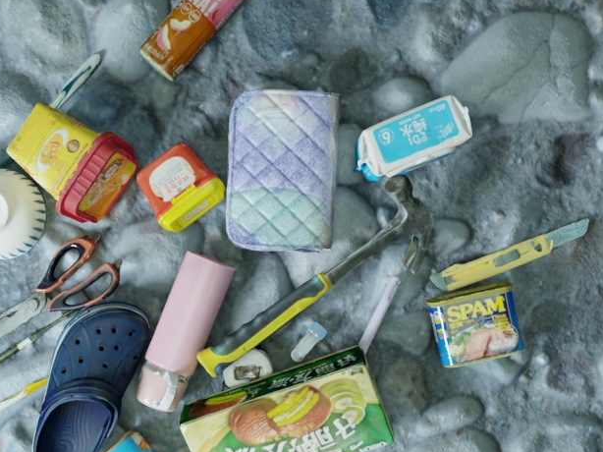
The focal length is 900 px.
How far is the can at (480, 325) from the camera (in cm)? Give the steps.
Edge pixels: (434, 334), (517, 315)
Actual span across the line of sight ≈ 10.3 cm
Span in the image = sqrt((517 - 434)^2 + (334 - 315)^2) = 85 px
Depth = focal length * actual span / span in the image = 900 * 10.3 / 85 = 109.1 cm
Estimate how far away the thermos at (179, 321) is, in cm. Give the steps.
Edge pixels: (211, 259), (151, 408)
Actual span across the line of sight ≈ 19.9 cm
Span in the image = sqrt((211 - 151)^2 + (408 - 259)^2) = 161 px
Depth = focal length * actual span / span in the image = 900 * 19.9 / 161 = 111.2 cm
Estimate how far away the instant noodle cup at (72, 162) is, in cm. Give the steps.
Edge pixels: (20, 127), (122, 194)
Actual span across the line of sight ≈ 15.0 cm
Span in the image = sqrt((122 - 20)^2 + (194 - 127)^2) = 122 px
Depth = focal length * actual span / span in the image = 900 * 15.0 / 122 = 110.7 cm
